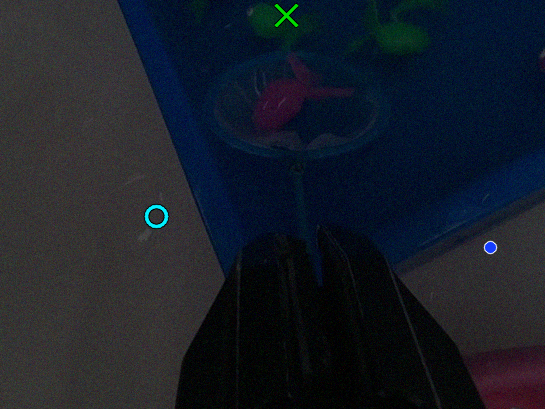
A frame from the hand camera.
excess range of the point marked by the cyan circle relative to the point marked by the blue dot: 48 mm
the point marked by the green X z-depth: 229 mm
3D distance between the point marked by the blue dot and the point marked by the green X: 142 mm
